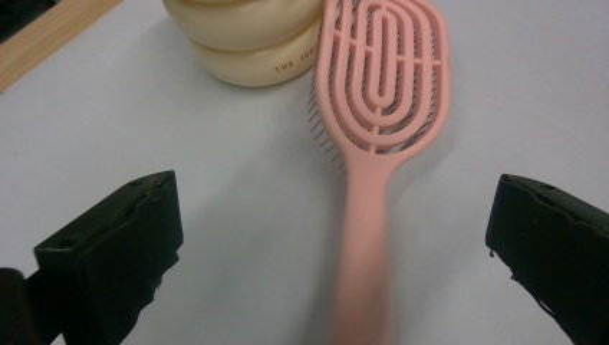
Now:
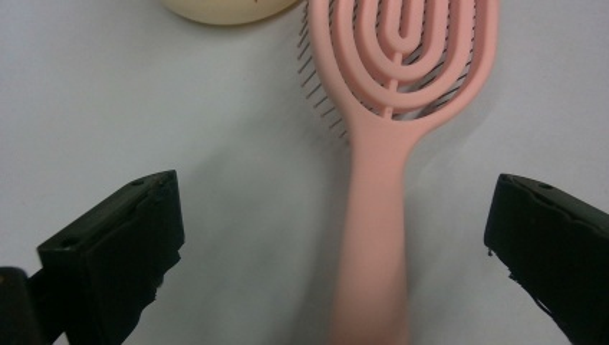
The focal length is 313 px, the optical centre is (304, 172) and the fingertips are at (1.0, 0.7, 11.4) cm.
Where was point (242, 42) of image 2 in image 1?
[265, 99]
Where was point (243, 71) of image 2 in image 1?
[266, 120]
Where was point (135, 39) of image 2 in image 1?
[185, 96]
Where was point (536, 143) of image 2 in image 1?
[492, 170]
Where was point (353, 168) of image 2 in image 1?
[347, 189]
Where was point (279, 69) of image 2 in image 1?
[293, 119]
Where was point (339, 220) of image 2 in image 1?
[339, 232]
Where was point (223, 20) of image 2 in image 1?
[251, 83]
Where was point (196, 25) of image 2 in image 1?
[231, 86]
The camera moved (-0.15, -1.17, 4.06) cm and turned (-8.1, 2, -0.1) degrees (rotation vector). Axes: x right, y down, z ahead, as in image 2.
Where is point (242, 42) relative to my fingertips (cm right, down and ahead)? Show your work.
In image 1: (265, 99)
Lens distortion: small
With the camera's turn undone = (265, 99) rotated by (8.1, -2, 0.1) degrees = (252, 50)
Parallax in x = 252 − 242 = 10 px
Pixels from centre = 252 − 304 = -52 px
Depth = (focal length × move right − pixels from centre × move ahead) / parallax = (313 × (-0.15) − (-52) × 4.06) / 10 = (-46.95 − (-211.12)) / 10 = 164.17 / 10 = 16.4 cm
Right of the camera = (x − centre x) × depth / focal length = (242 − 304) × 16.4 / 313 = -3.2 cm
Down from the camera = (y − centre y) × depth / focal length = (42 − 172) × 16.4 / 313 = -6.8 cm
From the fingertips = (right, down, depth) − fingertips = (-3.2, -6.8, 16.4) − (1.0, 0.7, 11.4) = (-4.2, -7.5, 5.0) cm
Between the fingers? no
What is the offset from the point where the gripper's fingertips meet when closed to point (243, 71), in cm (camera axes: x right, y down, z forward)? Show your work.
In image 1: (266, 120)
Lens distortion: small
With the camera's turn undone = (266, 120) rotated by (8.1, -2, 0.1) degrees = (253, 73)
Parallax in x = 253 − 243 = 10 px
Pixels from centre = 253 − 304 = -51 px
Depth = (focal length × move right − pixels from centre × move ahead) / parallax = (313 × (-0.15) − (-51) × 4.06) / 10 = (-46.95 − (-207.06)) / 10 = 160.11 / 10 = 16.0 cm
Right of the camera = (x − centre x) × depth / focal length = (243 − 304) × 16.0 / 313 = -3.1 cm
Down from the camera = (y − centre y) × depth / focal length = (71 − 172) × 16.0 / 313 = -5.2 cm
From the fingertips = (right, down, depth) − fingertips = (-3.1, -5.2, 16.0) − (1.0, 0.7, 11.4) = (-4.1, -5.9, 4.6) cm
Between the fingers? no
